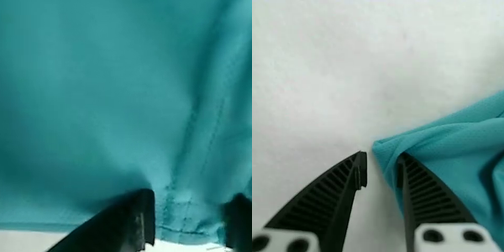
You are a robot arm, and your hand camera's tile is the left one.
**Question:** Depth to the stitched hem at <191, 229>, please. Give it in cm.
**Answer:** 13.9 cm

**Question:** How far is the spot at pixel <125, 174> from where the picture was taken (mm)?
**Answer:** 132 mm

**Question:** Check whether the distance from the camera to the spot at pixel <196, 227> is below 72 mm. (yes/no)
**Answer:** no

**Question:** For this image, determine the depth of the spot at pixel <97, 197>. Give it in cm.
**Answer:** 13.9 cm

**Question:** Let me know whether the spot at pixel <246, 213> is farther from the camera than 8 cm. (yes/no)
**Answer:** yes

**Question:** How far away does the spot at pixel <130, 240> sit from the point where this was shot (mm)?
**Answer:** 112 mm

